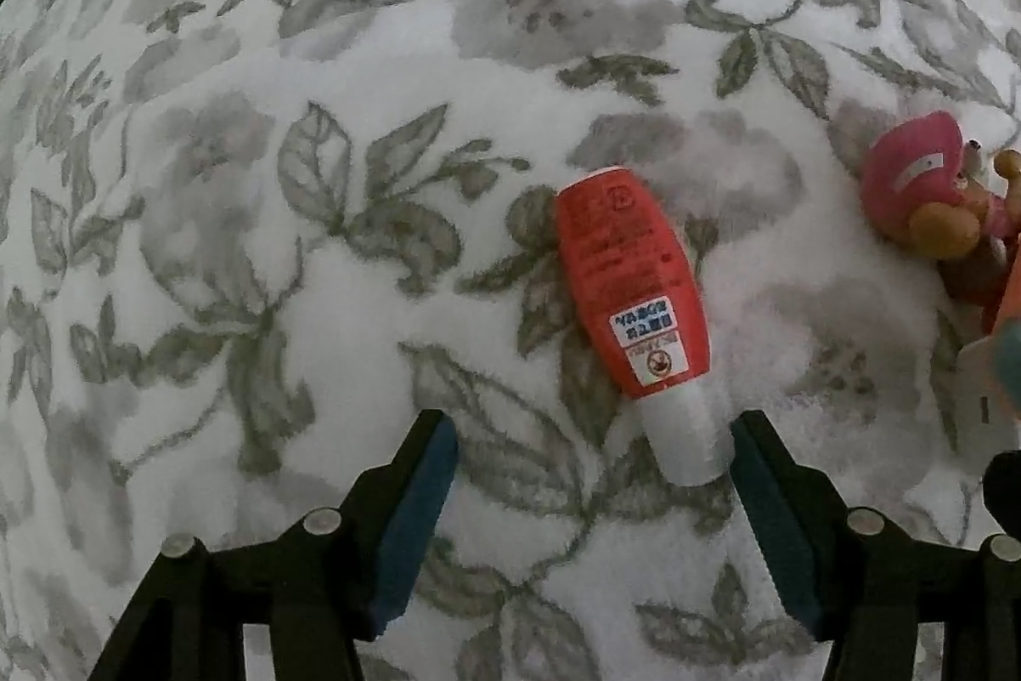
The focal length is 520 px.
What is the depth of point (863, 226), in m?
0.144
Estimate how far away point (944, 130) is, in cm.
11.6
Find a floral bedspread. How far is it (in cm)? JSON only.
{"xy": [234, 178], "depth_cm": 13.6}
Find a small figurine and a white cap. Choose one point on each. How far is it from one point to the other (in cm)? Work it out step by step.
Small figurine: pixel (923, 195), depth ≈ 11.9 cm
White cap: pixel (687, 432), depth ≈ 11.4 cm
Gap in the image plane ≈ 8.9 cm
Depth gap = 11.9 − 11.4 = 0.5 cm
Total distance = √(gap in the image plane² + depth gap²) = √(8.9² + 0.5²) = 8.9 cm
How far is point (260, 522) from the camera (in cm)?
10.9
